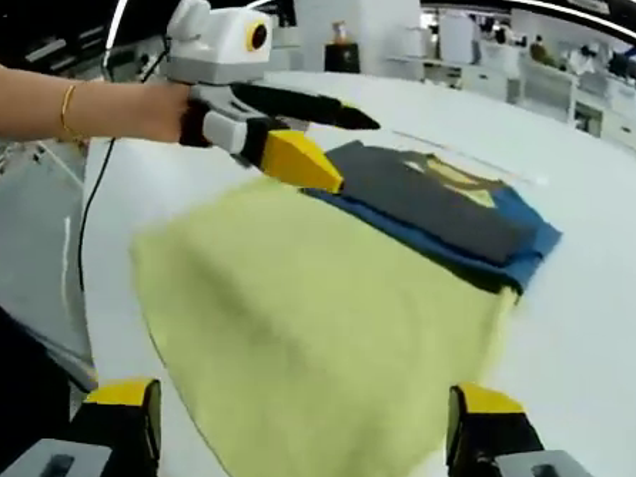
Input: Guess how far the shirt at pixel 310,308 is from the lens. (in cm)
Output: Around 23 centimetres
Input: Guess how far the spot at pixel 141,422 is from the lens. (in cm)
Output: Around 7 centimetres
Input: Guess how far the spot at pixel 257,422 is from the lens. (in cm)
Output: Around 16 centimetres
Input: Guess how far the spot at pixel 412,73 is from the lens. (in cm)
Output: Around 272 centimetres
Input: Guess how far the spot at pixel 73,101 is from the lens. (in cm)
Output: Around 19 centimetres
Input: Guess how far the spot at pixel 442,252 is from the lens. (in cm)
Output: Around 25 centimetres
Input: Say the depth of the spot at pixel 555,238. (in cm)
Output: Around 26 centimetres
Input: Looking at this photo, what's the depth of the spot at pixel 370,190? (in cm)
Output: Around 35 centimetres
